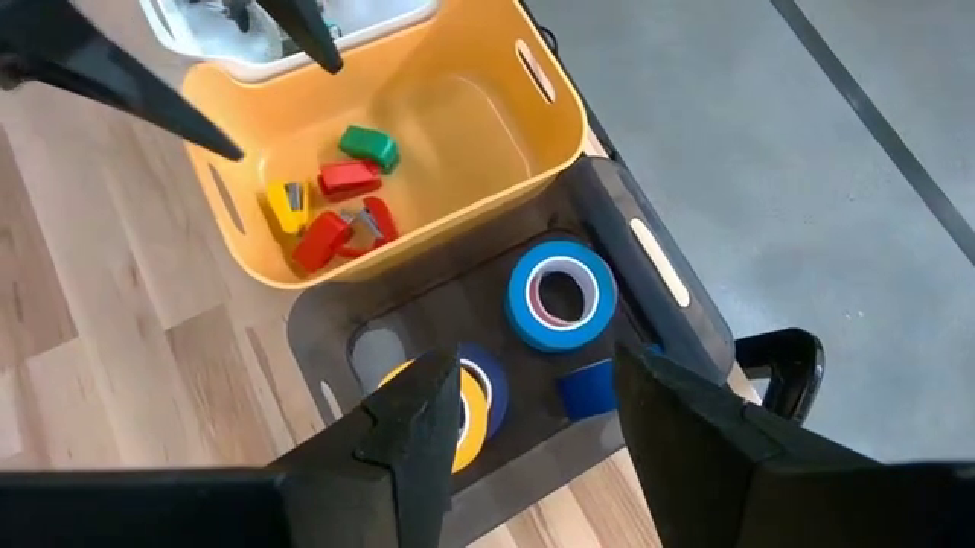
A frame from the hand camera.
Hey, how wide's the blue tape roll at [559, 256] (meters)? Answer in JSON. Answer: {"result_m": 0.061}
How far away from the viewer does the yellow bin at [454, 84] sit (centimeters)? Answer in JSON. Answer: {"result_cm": 36.0}
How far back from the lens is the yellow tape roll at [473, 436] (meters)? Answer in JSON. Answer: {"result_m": 0.252}
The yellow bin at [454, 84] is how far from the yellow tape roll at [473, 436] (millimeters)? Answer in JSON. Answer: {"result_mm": 247}
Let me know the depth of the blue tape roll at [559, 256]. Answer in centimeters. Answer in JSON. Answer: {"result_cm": 28.4}
